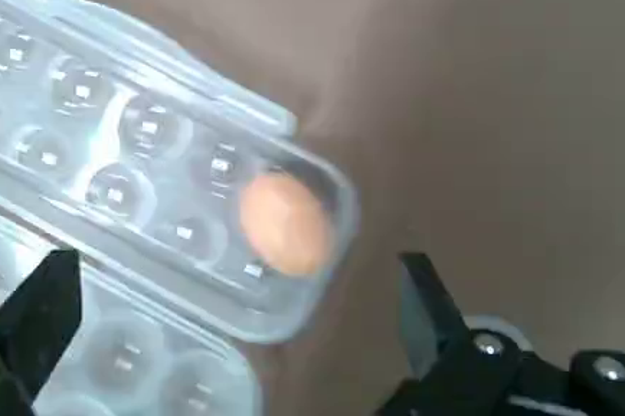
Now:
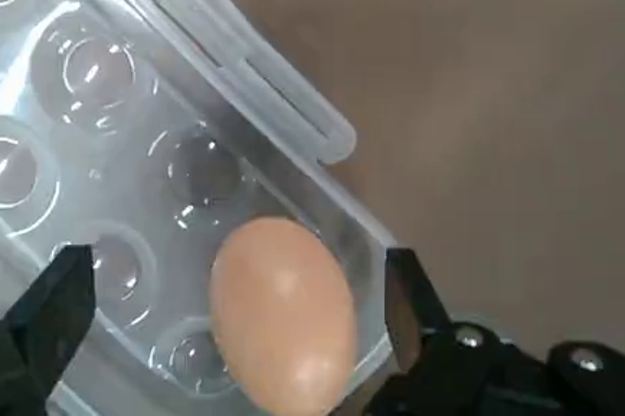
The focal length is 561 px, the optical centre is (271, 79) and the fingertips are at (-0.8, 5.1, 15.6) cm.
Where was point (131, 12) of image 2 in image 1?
[163, 89]
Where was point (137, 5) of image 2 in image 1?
[165, 84]
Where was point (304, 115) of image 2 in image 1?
[263, 113]
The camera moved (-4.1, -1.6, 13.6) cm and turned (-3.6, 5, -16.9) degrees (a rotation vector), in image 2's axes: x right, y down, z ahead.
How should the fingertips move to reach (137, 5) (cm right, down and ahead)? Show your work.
In image 1: (165, 84)
Lens distortion: small
Without the rotation = (165, 84) rotated by (3.6, -5, 16.9) degrees = (122, 10)
Shift in x = 122 - 137 = -15 px
Pixels from centre = 122 - 271 = -149 px
Depth = (focal length * move right - pixels from centre * move ahead) / shift = (561 * (-4.1) - (-149) * 13.6) / (-15) = (-2300.1 - (-2026.4)) / (-15) = -273.7 / (-15) = 18.2 cm
Right of the camera = (x - centre x) * depth / focal length = (137 - 271) * 18.2 / 561 = -4.3 cm
Down from the camera = (y - centre y) * depth / focal length = (5 - 79) * 18.2 / 561 = -2.4 cm
From the fingertips = (right, down, depth) - fingertips = (-4.3, -2.4, 18.2) - (-0.8, 5.1, 15.6) = (-3.5, -7.5, 2.6) cm
Between the fingers? no
